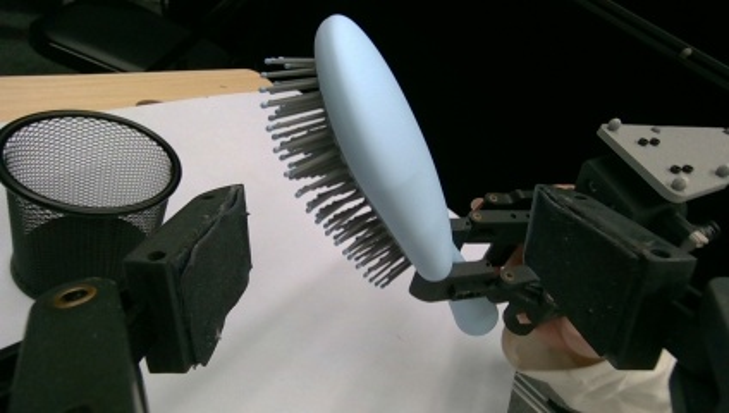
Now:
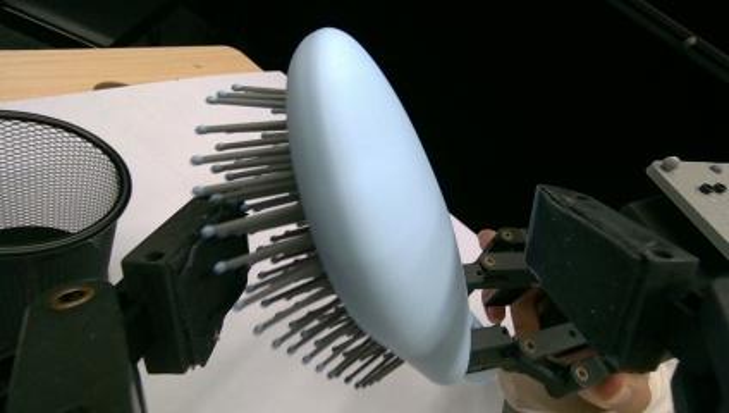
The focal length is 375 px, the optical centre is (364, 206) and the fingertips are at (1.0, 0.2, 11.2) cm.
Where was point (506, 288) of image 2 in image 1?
[494, 244]
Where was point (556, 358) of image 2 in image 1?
[531, 288]
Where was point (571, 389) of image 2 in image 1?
[545, 310]
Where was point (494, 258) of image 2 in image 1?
[481, 214]
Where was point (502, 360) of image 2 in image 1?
[487, 288]
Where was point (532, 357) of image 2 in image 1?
[510, 283]
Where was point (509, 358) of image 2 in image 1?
[492, 287]
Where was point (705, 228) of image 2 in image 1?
[647, 176]
